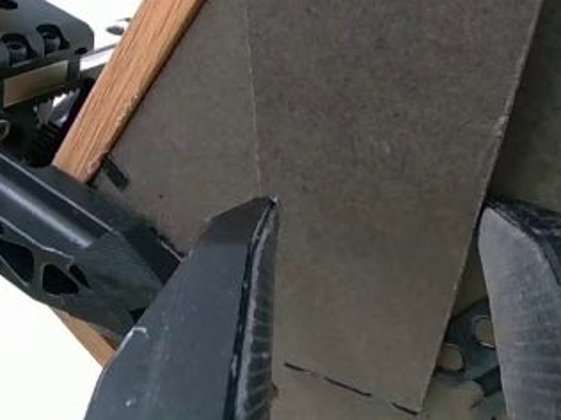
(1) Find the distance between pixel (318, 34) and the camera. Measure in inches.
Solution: 4.0
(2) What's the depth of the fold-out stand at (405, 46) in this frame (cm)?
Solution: 9.5
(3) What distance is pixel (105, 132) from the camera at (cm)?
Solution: 14.0
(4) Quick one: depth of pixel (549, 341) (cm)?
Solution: 7.3
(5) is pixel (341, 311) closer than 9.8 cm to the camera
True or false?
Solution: false
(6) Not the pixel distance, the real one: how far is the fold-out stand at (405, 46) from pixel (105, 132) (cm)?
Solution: 7.0
